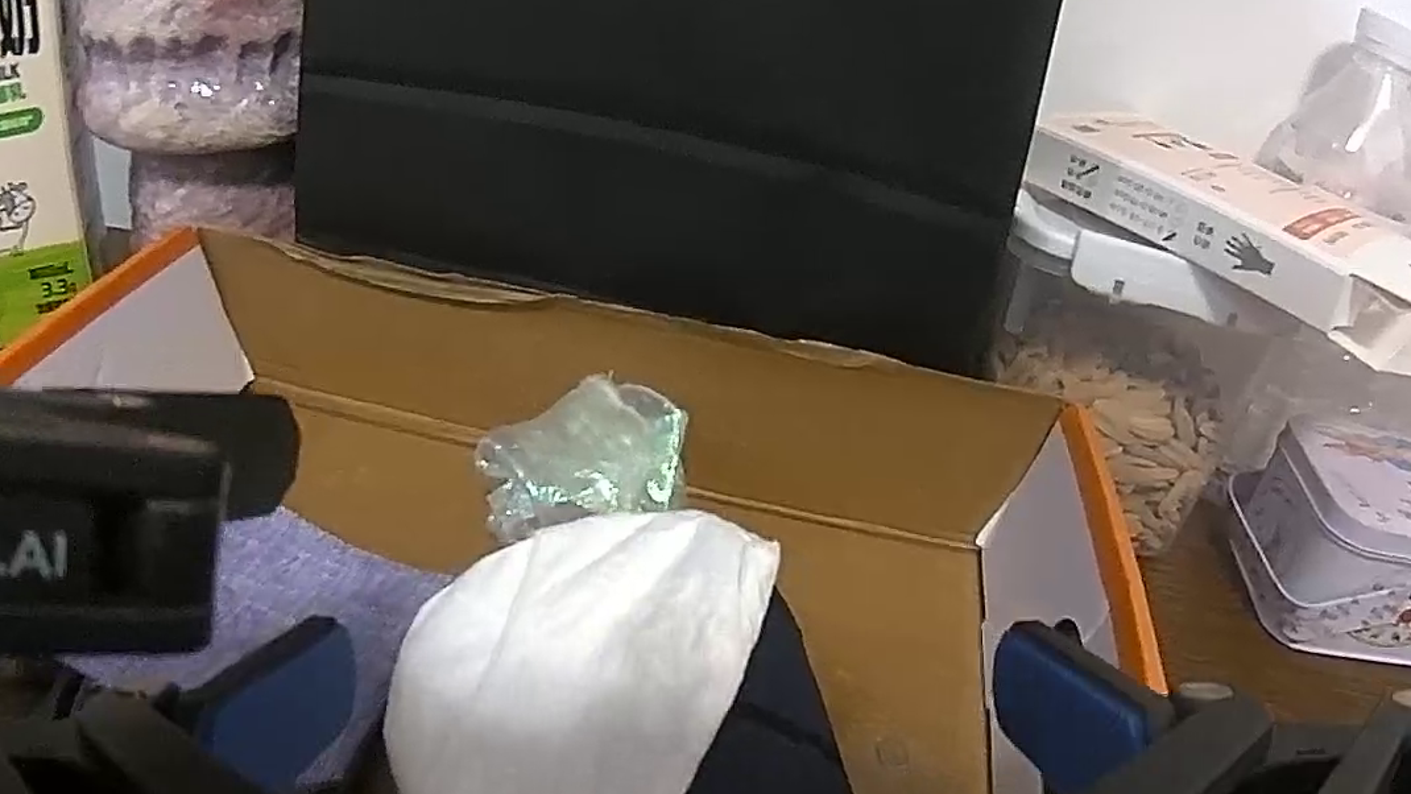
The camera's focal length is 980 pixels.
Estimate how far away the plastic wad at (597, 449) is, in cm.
29.4
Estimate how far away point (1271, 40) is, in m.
0.33
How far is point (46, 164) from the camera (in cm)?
33.8
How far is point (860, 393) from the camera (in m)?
0.32
